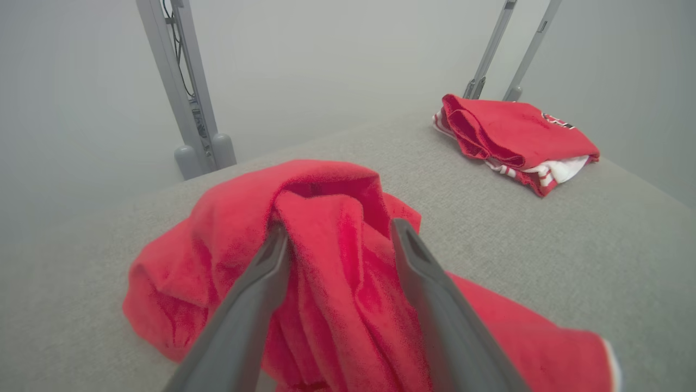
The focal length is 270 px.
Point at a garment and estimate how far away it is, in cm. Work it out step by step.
Pixel: (530, 146)
Edges: (443, 99), (577, 172)
Apparent span = √((577 - 443)² + (172 - 99)²) = 153 px
True span ≈ 19.4 cm
Depth = focal length · true span / apparent span = 270 · 19.4 / 153 = 34.2 cm
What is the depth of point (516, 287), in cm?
20.6
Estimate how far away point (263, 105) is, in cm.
59.2
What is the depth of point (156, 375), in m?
0.144
